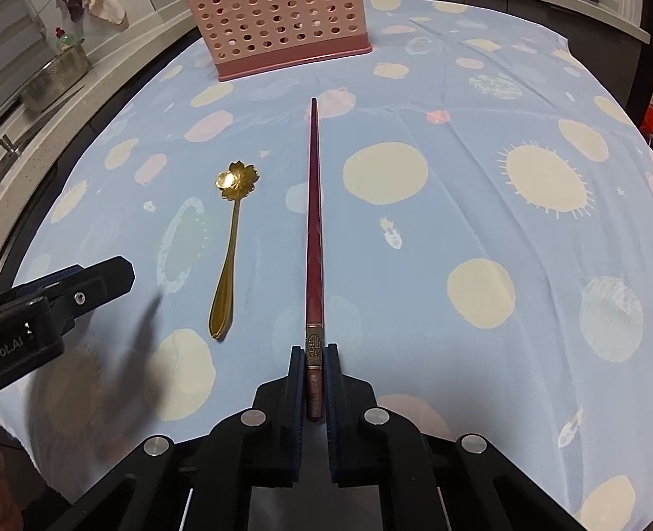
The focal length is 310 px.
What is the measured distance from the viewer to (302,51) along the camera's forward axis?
289 mm

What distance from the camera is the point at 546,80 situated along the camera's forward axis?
22.4cm

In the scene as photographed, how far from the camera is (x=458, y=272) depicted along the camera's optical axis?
0.453ft

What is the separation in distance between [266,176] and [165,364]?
130 millimetres

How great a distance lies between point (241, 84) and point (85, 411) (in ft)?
1.083

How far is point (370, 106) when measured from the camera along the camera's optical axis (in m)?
0.222

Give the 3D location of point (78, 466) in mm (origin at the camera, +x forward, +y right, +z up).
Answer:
(111, -145, -116)

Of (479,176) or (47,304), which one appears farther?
(479,176)

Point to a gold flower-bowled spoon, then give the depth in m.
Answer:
[230,248], 0.171 m

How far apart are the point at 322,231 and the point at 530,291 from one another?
0.109 meters

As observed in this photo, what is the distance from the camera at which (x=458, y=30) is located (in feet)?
1.028

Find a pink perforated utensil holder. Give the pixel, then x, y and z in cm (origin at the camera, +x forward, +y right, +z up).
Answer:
(278,15), at (24.8, -4.6, 26.2)

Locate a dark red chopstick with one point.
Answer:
(314,223)

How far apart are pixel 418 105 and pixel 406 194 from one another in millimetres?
100

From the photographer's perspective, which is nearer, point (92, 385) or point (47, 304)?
point (47, 304)

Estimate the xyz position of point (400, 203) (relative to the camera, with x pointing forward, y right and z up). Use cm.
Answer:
(16.6, 4.0, 3.4)

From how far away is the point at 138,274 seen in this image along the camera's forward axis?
0.176m

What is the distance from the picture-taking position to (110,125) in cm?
33.8

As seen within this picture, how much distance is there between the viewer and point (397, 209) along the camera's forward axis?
0.164 m
